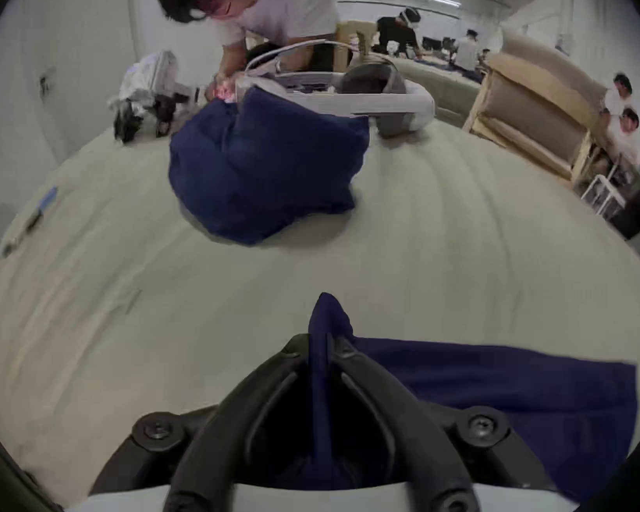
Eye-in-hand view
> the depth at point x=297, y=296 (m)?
I'd estimate 0.139 meters.
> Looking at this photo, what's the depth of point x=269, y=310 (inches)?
Somewhere near 5.2 inches.
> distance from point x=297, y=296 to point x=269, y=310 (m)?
I get 0.020 meters.
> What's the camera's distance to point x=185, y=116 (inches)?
Approximately 14.4 inches.
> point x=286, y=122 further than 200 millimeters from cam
nope
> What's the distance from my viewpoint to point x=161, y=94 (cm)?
Approximately 29.3 centimeters.
